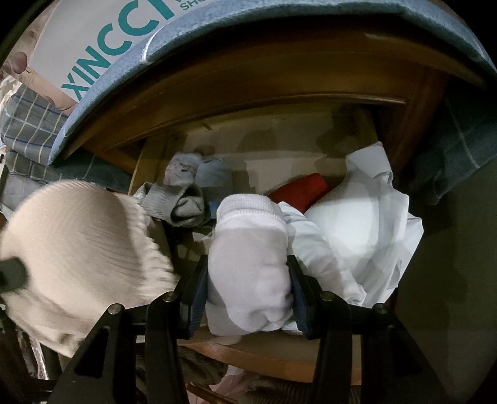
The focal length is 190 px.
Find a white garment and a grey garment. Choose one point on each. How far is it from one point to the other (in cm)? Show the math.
White garment: at (249, 298), depth ≈ 9.3 cm
Grey garment: at (178, 205), depth ≈ 20.7 cm
Gap across the image ≈ 9.6 cm
Depth gap = 20.7 − 9.3 = 11.4 cm
Straight-line distance = √(gap across the image² + depth gap²) = √(9.6² + 11.4²) = 14.9 cm
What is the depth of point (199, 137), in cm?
34.5
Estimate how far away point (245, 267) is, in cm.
9.7
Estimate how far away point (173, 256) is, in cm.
30.2
